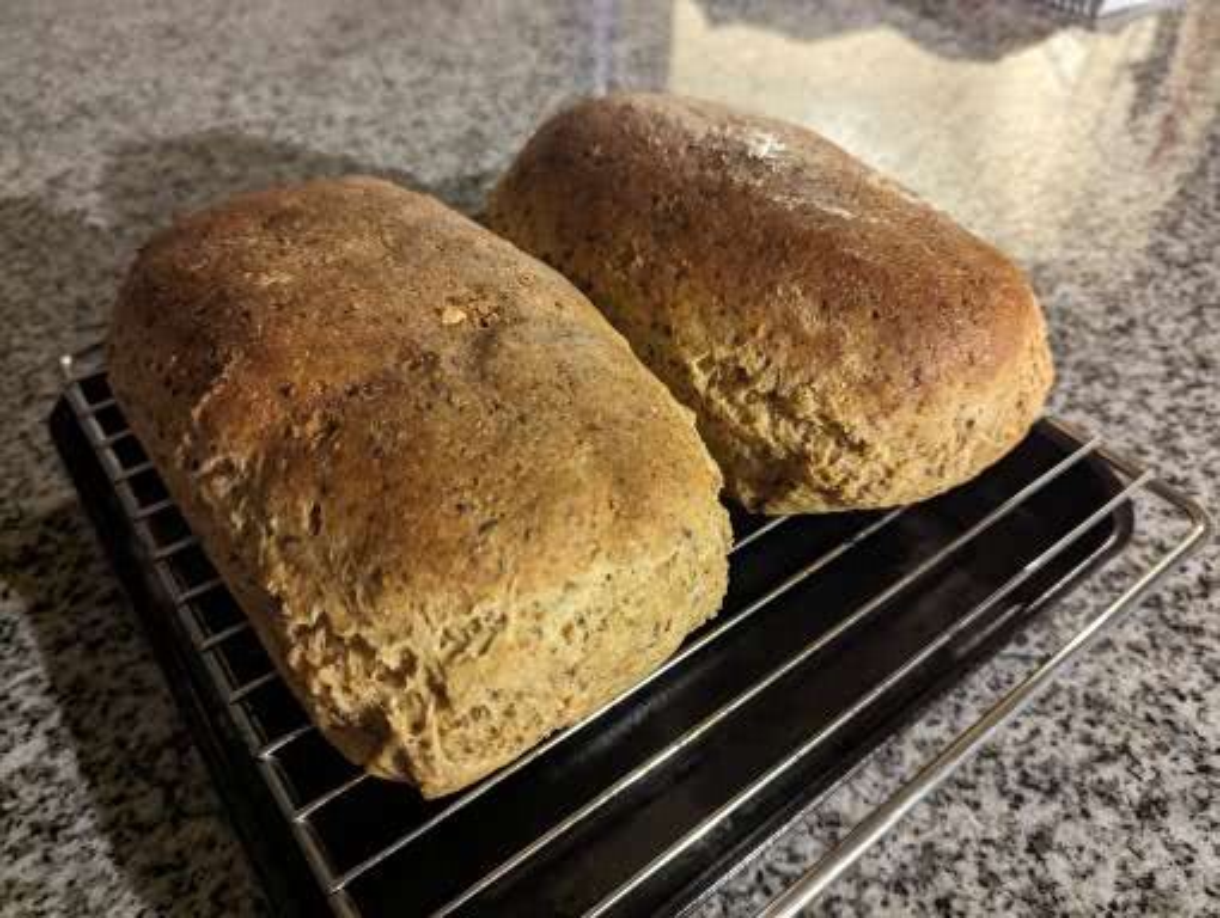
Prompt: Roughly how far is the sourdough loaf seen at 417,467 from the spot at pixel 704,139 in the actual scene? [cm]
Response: It comes to 20.1 cm.

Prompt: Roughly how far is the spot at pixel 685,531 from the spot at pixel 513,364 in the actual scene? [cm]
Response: It comes to 7.4 cm.

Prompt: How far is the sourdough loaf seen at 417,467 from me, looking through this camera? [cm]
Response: Around 41.7 cm.

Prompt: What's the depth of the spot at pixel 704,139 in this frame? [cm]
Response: Its depth is about 54.9 cm.

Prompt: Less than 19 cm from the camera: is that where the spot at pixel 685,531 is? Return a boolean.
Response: False

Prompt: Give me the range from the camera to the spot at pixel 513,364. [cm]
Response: Approximately 44.9 cm.

